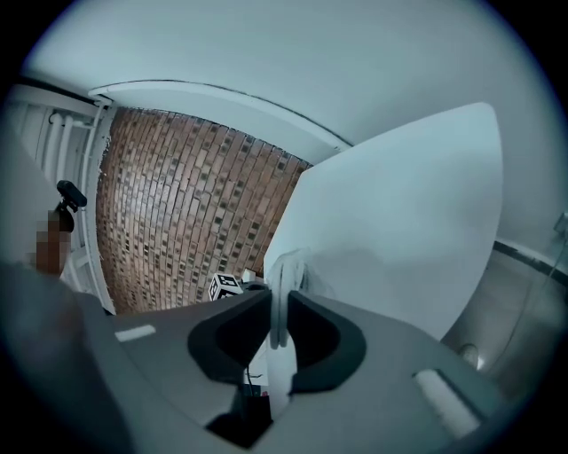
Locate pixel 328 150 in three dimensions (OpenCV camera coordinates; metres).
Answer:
(0.193, -0.323, 0.513)

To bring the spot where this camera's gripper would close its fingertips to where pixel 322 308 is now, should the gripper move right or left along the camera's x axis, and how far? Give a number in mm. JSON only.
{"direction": "right", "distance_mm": 31}

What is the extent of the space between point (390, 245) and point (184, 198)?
1.033 metres

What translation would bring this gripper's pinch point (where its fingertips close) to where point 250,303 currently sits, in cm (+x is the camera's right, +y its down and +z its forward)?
(-1.4, -0.2, -2.7)

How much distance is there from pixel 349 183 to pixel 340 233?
12.2cm

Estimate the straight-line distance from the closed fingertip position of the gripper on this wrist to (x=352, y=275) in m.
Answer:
0.134

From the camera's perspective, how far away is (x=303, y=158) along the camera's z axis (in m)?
0.771

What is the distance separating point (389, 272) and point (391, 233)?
5.0 centimetres

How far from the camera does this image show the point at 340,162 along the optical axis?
35.1 cm

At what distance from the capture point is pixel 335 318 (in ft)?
0.197

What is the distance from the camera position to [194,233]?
840 millimetres

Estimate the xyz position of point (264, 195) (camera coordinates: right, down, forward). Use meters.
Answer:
(-0.117, -0.194, 0.838)

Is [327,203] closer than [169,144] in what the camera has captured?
Yes

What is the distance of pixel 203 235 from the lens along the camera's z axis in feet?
2.797

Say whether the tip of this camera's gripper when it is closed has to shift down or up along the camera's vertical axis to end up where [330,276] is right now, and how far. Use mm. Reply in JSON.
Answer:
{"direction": "down", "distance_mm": 37}

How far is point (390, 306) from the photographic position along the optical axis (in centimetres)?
10.9

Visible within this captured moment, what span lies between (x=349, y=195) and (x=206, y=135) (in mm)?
906

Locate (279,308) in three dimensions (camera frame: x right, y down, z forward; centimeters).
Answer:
(-0.3, 6.7, 10.0)

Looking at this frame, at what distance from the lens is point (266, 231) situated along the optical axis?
90.4cm

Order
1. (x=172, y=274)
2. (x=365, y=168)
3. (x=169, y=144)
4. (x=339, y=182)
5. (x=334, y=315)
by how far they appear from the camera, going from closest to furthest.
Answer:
(x=334, y=315), (x=365, y=168), (x=339, y=182), (x=169, y=144), (x=172, y=274)

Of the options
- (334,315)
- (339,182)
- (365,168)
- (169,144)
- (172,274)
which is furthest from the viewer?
(172,274)

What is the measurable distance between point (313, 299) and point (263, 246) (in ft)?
2.832

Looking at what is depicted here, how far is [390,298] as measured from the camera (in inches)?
4.46

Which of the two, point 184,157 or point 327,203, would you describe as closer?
point 327,203

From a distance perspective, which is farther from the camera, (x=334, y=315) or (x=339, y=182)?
(x=339, y=182)

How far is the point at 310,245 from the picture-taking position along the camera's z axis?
1.141 ft

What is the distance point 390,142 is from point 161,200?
3.919 feet
